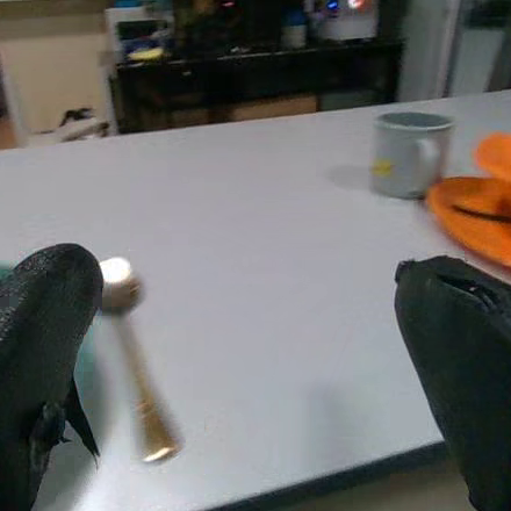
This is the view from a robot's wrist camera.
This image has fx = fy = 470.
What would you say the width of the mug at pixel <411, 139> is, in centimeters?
6.8

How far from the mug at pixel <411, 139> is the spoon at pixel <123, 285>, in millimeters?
313

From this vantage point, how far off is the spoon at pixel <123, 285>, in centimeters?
34.5

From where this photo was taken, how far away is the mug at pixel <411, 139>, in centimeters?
46.0

